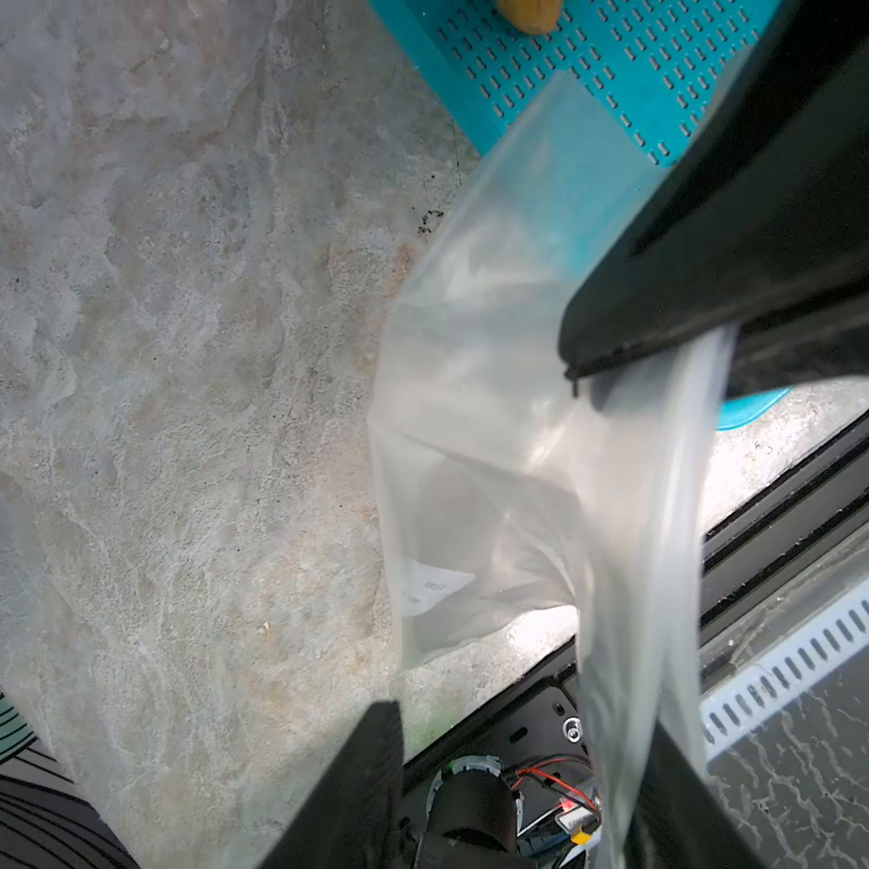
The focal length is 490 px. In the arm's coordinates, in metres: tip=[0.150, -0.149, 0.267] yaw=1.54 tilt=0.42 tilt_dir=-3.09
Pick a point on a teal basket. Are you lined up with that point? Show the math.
Teal basket: at (647, 52)
Spot straight below the gripper: (518, 496)
Offset right in the picture ≈ 0.089 m
Offset up in the picture ≈ 0.289 m
Picture right, in the arm's axes = (cos(yaw), sin(yaw)) = (cos(1.54), sin(1.54)) = (0.031, 1.000)
Picture up, in the arm's axes = (-sin(yaw), cos(yaw)) = (-1.000, 0.031)
Move = offset right × picture right + offset up × picture up = 0.089 × (0.031, 1.000) + 0.289 × (-1.000, 0.031) = (-0.286, 0.098) m
New position = tip + move = (0.150, -0.149) + (-0.286, 0.098) = (-0.136, -0.051) m
Length of the move = √((-0.286)² + 0.098²) = 0.302 m
Lined up (within 0.02 m)? 0.302 ≥ 0.02, so no
